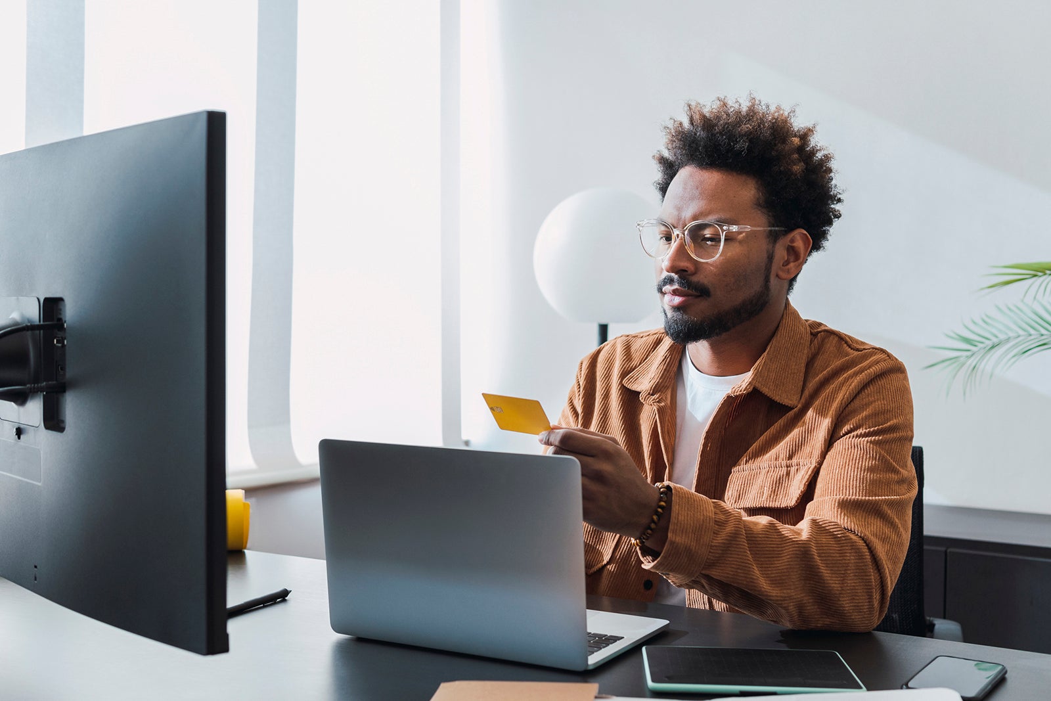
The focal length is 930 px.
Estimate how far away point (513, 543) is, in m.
1.014
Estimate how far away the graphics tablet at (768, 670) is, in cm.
95.9
